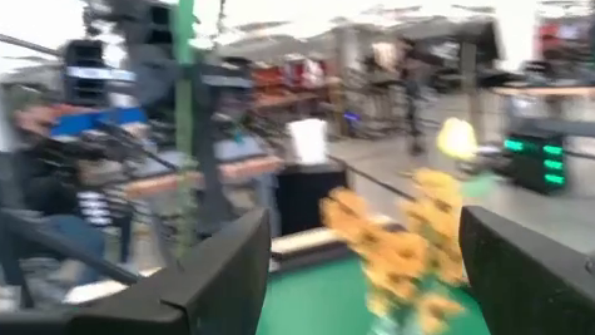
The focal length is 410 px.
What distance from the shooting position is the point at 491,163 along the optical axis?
4.013 metres

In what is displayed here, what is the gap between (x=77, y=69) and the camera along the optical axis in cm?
36.3

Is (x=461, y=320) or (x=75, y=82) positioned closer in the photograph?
(x=75, y=82)

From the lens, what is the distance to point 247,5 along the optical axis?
4839mm

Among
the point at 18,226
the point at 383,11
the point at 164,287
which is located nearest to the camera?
the point at 164,287

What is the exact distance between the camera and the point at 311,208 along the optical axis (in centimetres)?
300.0

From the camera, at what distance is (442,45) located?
15.566ft

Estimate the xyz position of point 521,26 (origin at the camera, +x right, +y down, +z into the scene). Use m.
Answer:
(2.110, -1.319, 3.677)

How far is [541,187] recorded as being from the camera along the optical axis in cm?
327.4

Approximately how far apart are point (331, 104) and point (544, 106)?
8.053ft

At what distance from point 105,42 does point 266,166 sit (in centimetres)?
171.3

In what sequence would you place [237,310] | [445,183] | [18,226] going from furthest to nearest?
[18,226], [445,183], [237,310]

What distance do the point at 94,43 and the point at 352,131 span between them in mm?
5045

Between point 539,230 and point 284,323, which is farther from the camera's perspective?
point 539,230

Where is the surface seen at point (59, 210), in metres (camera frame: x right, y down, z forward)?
(-1.268, 0.227, 2.246)

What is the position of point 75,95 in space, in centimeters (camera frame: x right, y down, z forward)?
(-19.1, -6.2, 36.1)

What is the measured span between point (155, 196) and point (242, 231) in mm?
2221

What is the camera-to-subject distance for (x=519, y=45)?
3.704 meters

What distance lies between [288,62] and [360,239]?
4.970 metres

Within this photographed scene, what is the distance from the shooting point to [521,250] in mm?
78

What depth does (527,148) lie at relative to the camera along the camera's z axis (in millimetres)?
3365

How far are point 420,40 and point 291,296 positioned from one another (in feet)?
15.251

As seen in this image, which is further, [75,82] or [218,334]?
[75,82]
